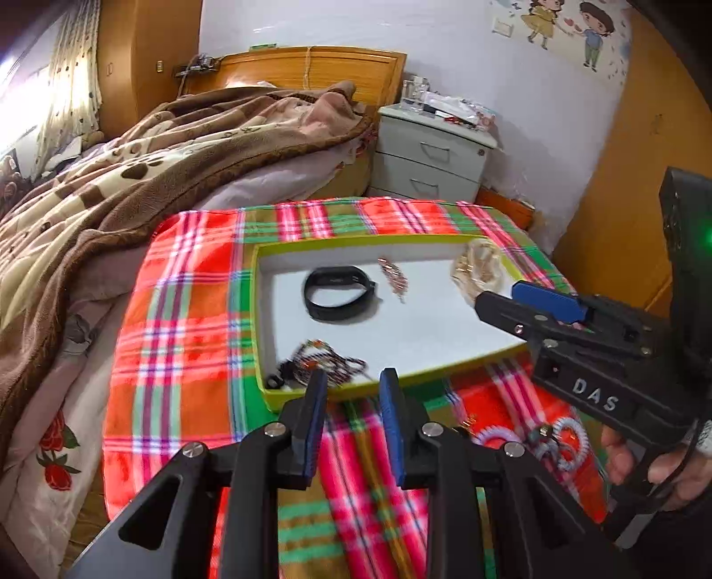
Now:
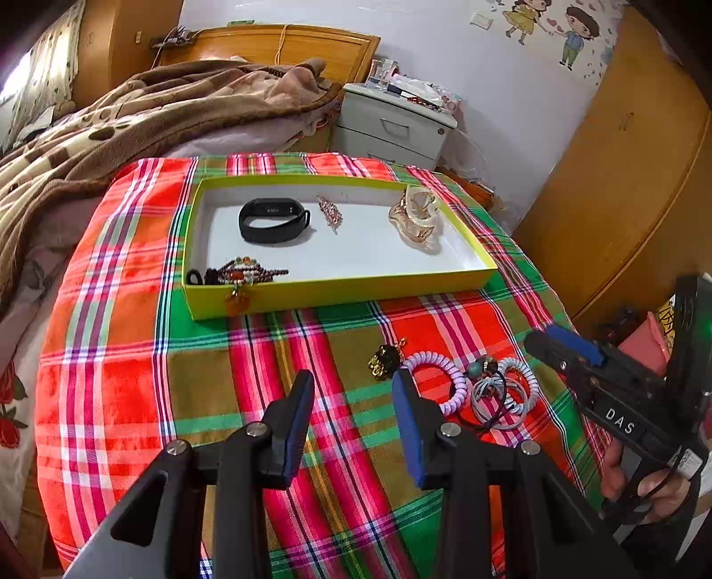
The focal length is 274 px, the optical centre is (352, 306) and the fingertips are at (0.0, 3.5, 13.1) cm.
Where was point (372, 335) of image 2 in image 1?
[445, 415]
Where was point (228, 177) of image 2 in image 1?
[282, 240]
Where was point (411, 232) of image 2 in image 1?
[474, 293]
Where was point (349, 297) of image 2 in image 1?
[424, 379]
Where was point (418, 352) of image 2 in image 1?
[485, 427]
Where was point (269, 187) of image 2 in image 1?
[328, 251]
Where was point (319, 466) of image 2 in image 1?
[398, 540]
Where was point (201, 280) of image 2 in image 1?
[279, 381]
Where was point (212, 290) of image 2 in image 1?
[295, 395]
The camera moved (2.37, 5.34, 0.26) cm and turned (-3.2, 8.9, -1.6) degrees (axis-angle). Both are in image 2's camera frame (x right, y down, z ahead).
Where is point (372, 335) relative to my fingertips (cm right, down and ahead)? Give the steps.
In image 1: (445, 415)
Lens distortion: too large to triangulate
Estimated depth ≈ 19.9 cm
Right of the camera = (x − centre x) × depth / focal length = (372 − 352) × 19.9 / 274 = 1.5 cm
Down from the camera = (y − centre y) × depth / focal length = (335 − 306) × 19.9 / 274 = 2.1 cm
Offset = (right, down, depth) − fingertips = (1.5, 2.1, 19.9) − (0.0, 3.5, 13.1) = (1.5, -1.4, 6.8) cm
Would the fingertips close on that exact spot? no
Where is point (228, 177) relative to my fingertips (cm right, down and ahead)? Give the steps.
In image 1: (282, 240)
Lens distortion: too large to triangulate
Estimated depth ≈ 23.4 cm
Right of the camera ≈ -12.5 cm
Down from the camera ≈ -12.9 cm
Offset = (right, down, depth) − fingertips = (-12.5, -12.9, 23.4) − (0.0, 3.5, 13.1) = (-12.5, -16.4, 10.3) cm
Would the fingertips close on that exact spot? no
